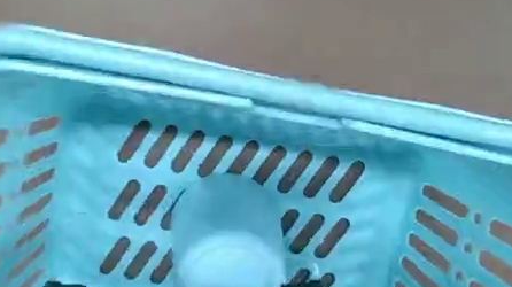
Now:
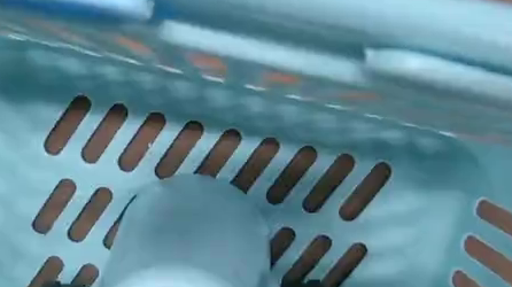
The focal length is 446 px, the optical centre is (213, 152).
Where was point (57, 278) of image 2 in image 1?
[125, 253]
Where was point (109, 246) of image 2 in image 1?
[166, 227]
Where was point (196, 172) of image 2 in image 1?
[228, 172]
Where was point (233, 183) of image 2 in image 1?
[254, 178]
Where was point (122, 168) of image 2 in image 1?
[174, 170]
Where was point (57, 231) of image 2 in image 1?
[127, 218]
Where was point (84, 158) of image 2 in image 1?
[146, 164]
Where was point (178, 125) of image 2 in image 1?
[214, 138]
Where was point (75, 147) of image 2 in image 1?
[139, 156]
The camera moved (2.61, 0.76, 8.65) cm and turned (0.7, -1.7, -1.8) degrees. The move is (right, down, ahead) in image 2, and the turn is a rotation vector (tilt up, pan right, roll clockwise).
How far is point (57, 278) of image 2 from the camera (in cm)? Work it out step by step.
Same point in image 1: (125, 253)
Lens distortion: small
With the camera's turn undone = (125, 253) rotated by (-0.7, 1.7, 1.8) degrees = (135, 256)
Disparity in x = 135 - 57 = 78 px
Pixels from centre = 135 - 213 = -78 px
Depth = (focal length * move right - pixels from centre * move ahead) / disparity = (446 * 2.61 - (-78) * 8.65) / 78 = (1164.06 - (-674.7)) / 78 = 1838.76 / 78 = 23.6 cm
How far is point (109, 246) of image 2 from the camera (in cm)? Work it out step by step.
Same point in image 1: (166, 227)
Lens distortion: small
With the camera's turn undone = (166, 227) rotated by (-0.7, 1.7, 1.8) degrees = (177, 231)
Disparity in x = 177 - 109 = 68 px
Pixels from centre = 177 - 213 = -36 px
Depth = (focal length * move right - pixels from centre * move ahead) / disparity = (446 * 2.61 - (-36) * 8.65) / 68 = (1164.06 - (-311.4)) / 68 = 1475.46 / 68 = 21.7 cm
